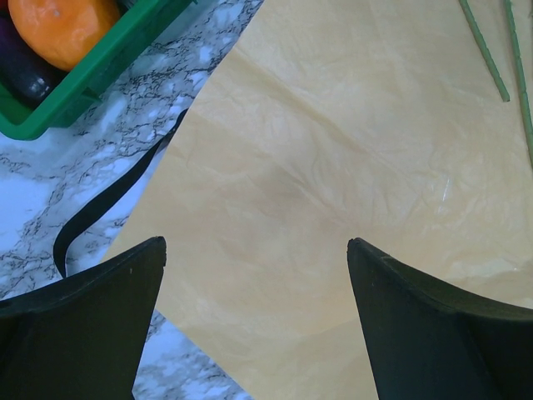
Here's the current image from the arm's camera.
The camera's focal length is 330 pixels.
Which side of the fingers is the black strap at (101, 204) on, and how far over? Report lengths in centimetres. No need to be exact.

Left 16 centimetres.

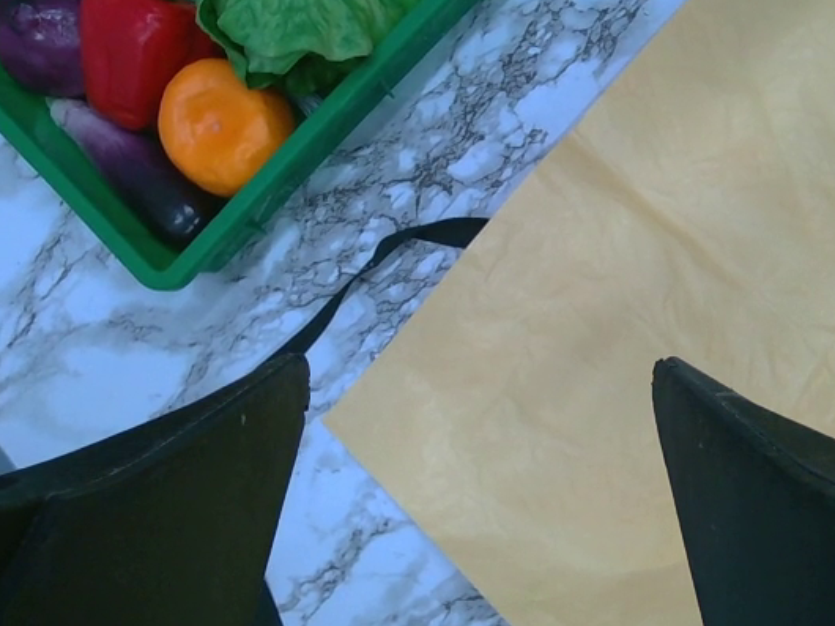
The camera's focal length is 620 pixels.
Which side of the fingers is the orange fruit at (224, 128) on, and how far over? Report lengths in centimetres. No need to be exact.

Left 16 centimetres.

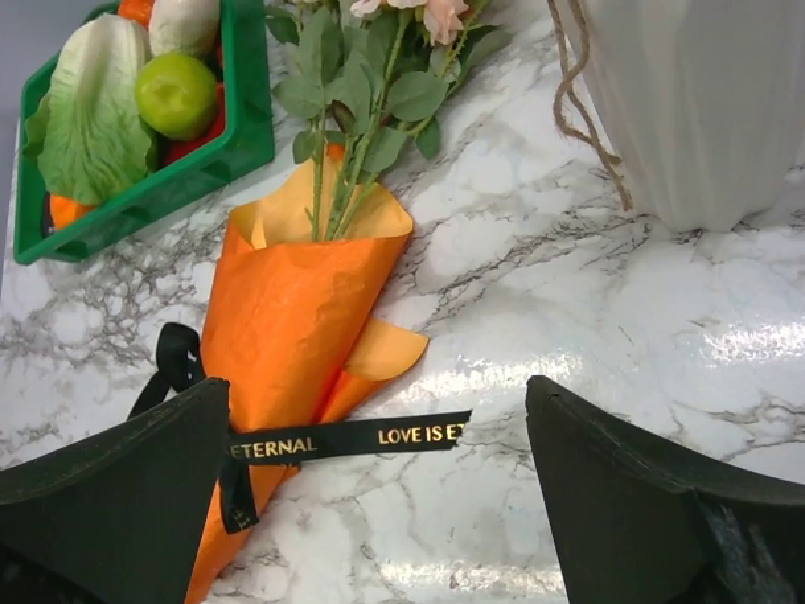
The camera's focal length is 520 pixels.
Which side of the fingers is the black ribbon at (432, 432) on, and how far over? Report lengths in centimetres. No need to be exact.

Right 3 centimetres.

